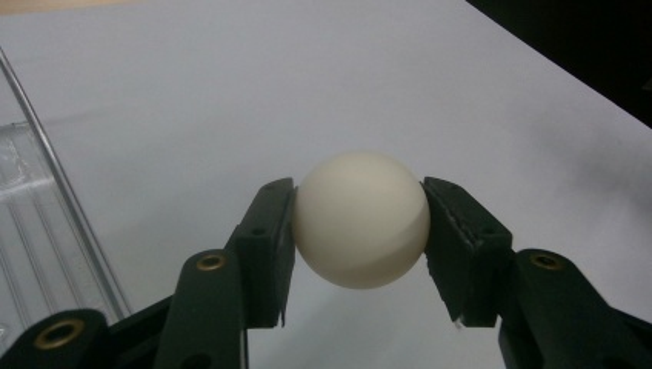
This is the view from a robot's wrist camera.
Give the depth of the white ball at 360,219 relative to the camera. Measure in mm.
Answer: 71 mm
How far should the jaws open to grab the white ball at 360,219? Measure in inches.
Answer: 1.4 in
